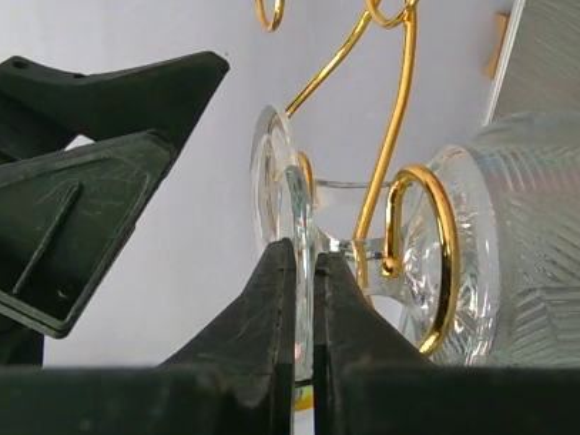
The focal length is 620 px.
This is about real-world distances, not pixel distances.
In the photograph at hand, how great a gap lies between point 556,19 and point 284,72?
290 millimetres

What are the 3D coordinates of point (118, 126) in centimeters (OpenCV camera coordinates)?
(-8.7, -4.7, 31.9)

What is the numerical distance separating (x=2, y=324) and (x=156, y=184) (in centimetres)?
14.3

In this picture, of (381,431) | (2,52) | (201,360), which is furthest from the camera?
(2,52)

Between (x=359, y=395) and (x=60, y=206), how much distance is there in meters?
0.21

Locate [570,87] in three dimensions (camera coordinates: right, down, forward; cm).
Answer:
(26.4, -12.2, 55.9)

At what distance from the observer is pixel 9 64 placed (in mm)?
317

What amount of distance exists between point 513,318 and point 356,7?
58.8 centimetres

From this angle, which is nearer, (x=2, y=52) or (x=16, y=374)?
(x=16, y=374)

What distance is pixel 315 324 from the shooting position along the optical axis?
95 mm

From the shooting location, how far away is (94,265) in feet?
0.80

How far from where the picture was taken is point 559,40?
569 millimetres

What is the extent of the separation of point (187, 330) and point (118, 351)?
0.310 feet

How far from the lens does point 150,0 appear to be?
611mm

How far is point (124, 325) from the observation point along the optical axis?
0.83m

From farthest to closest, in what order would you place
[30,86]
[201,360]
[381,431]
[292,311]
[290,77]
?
[290,77] → [30,86] → [292,311] → [201,360] → [381,431]

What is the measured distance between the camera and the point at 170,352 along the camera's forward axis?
34.51 inches

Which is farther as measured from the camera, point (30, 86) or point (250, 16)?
point (250, 16)

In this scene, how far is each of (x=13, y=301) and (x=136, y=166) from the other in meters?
0.07

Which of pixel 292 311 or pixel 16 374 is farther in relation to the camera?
pixel 292 311

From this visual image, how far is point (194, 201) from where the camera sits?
0.75 meters

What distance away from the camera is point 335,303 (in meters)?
0.10

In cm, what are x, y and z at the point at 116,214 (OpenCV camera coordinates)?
(-6.4, -0.1, 23.1)
